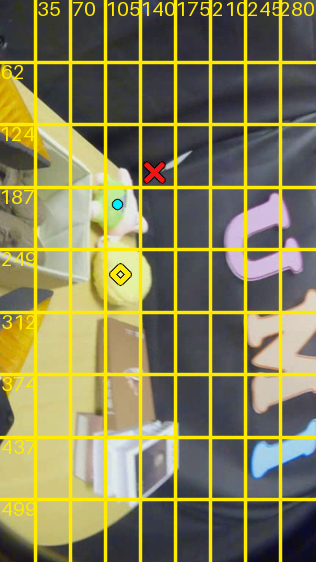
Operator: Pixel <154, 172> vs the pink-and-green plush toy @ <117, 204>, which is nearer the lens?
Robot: pink-and-green plush toy @ <117, 204>
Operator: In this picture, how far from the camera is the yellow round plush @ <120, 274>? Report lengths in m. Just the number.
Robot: 0.549
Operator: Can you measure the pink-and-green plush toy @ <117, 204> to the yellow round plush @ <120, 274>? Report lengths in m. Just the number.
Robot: 0.178
